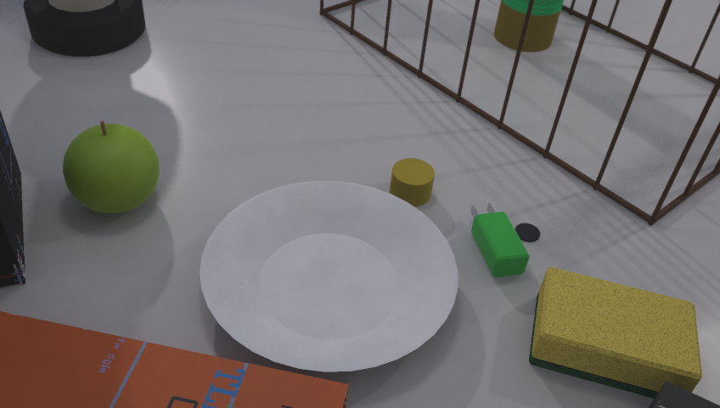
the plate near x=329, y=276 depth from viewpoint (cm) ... 44.5
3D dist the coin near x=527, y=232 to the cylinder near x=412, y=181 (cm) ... 9.0
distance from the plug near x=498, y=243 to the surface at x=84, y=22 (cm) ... 41.1
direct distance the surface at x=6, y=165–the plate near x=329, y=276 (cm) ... 22.0
